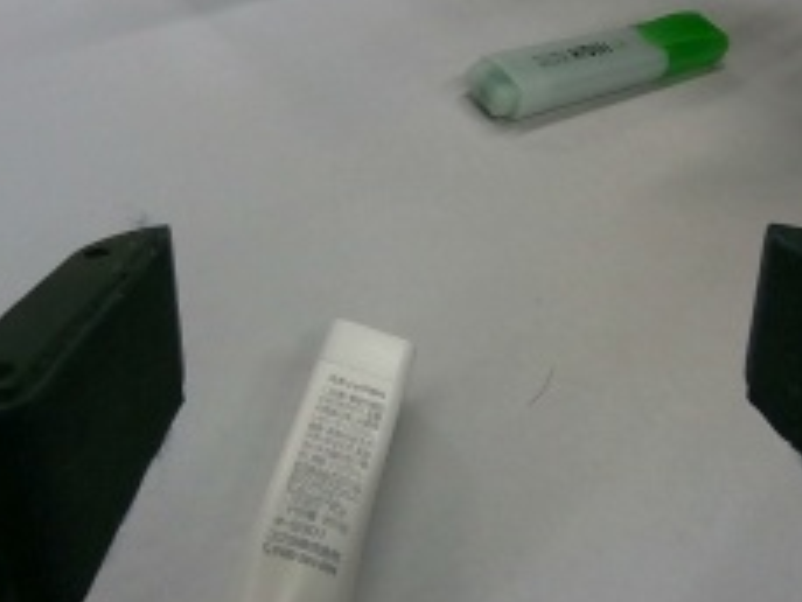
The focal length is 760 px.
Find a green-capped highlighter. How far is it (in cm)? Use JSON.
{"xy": [544, 78], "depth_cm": 25.4}
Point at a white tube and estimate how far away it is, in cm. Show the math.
Position in the image: (295, 589)
Edges: (273, 472), (368, 510)
Span in pixels = √((368 - 273)² + (510 - 472)²) = 102 px
Actual span ≈ 1.8 cm
Depth = focal length · actual span / span in pixels = 760 · 1.8 / 102 = 13.4 cm
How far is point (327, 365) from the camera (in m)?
0.16
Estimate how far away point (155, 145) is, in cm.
21.6
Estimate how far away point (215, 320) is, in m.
0.18
